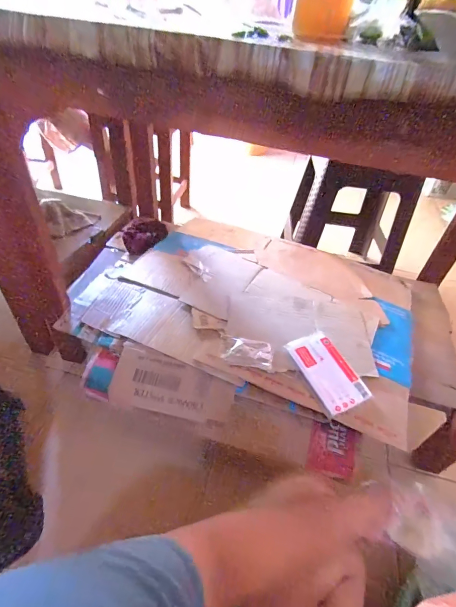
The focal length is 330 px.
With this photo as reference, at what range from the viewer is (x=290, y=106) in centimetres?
35.9

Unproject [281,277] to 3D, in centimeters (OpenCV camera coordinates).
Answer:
(13.3, -6.4, 82.6)

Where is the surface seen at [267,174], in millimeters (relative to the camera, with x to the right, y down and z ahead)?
(254, -830, 2144)

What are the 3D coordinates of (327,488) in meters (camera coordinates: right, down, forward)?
(0.160, 0.297, 0.535)

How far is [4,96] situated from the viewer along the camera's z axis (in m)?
0.470

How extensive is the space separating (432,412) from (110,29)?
2.865ft

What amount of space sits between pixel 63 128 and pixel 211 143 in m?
1.145

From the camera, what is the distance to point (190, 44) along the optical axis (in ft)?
1.114

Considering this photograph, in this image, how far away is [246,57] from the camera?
330 mm

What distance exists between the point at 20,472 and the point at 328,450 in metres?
0.554

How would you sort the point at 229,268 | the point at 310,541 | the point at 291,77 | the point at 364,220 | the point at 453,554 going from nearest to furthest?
the point at 291,77, the point at 453,554, the point at 310,541, the point at 229,268, the point at 364,220

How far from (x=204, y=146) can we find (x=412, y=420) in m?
1.922

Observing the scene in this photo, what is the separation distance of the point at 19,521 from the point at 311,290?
2.409 feet

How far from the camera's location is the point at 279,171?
6.953 feet

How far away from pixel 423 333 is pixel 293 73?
75.0cm

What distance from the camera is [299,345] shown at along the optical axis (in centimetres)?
65.9

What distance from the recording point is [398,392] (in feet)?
2.085

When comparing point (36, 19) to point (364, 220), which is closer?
point (36, 19)

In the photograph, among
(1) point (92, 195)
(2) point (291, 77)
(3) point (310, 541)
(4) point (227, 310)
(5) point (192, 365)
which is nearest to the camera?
(2) point (291, 77)

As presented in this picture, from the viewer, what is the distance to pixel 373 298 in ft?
2.757

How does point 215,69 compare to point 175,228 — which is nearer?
point 215,69

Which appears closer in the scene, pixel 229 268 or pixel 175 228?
pixel 229 268

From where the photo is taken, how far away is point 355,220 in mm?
1319
